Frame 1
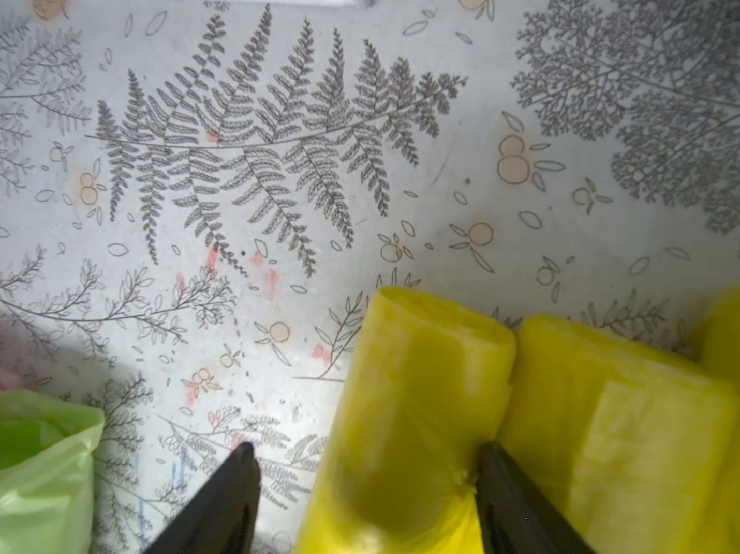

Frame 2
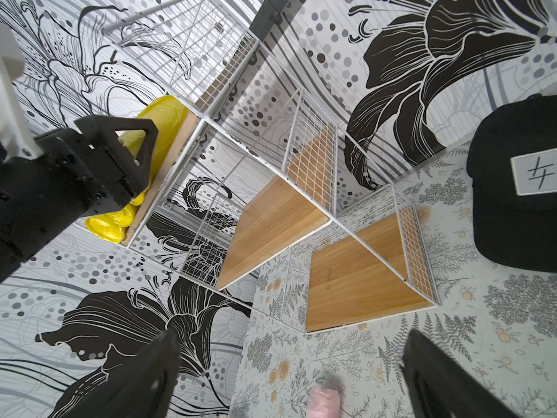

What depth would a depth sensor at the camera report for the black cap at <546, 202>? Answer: 0.288 meters.
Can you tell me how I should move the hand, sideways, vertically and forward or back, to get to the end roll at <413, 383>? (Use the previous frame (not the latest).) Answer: Right by 0.011 meters, then up by 0.022 meters, then forward by 0.005 meters.
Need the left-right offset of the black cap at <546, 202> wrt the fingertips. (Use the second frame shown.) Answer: Right by 0.312 meters.
